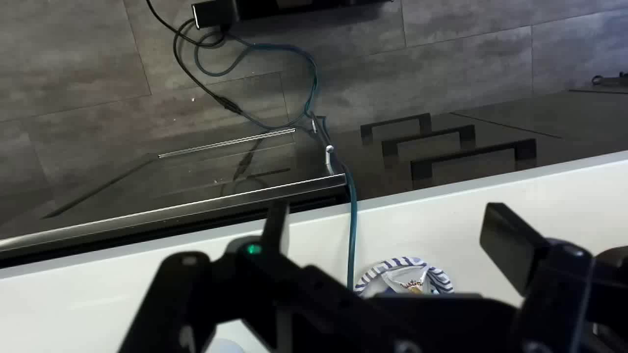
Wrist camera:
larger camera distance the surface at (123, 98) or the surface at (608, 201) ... the surface at (123, 98)
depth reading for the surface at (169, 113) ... 1.294 meters
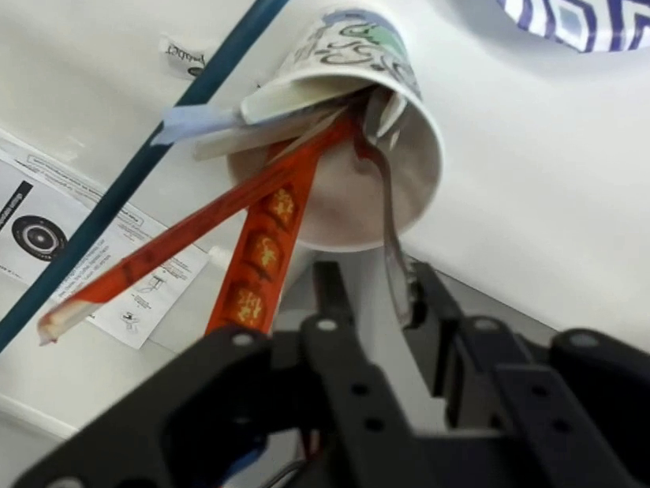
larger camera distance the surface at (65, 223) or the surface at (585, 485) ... the surface at (65, 223)
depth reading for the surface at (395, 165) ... 0.258 meters
